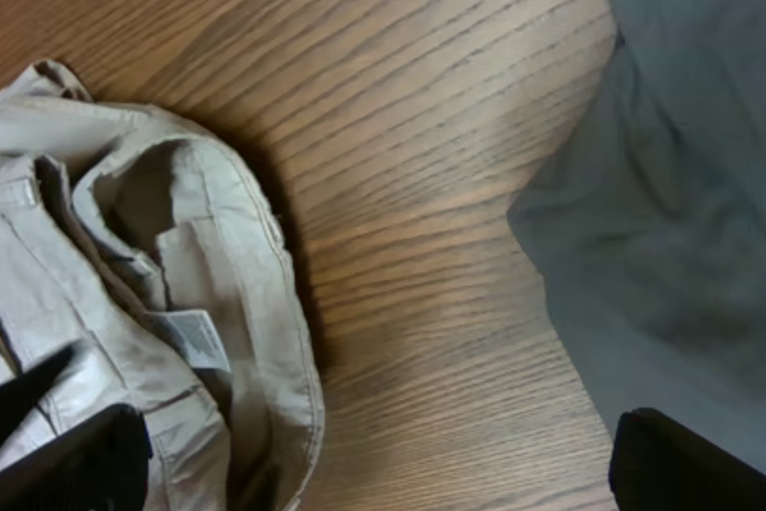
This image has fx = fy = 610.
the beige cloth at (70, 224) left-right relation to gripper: left
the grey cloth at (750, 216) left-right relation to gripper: right
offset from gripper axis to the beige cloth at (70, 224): left 14.4 centimetres, then down 4.9 centimetres
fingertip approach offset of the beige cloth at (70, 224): 18.1 centimetres
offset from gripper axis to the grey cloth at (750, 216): right 14.1 centimetres, then down 2.5 centimetres
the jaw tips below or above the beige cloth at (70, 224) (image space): below
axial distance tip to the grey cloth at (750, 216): 13.9 centimetres
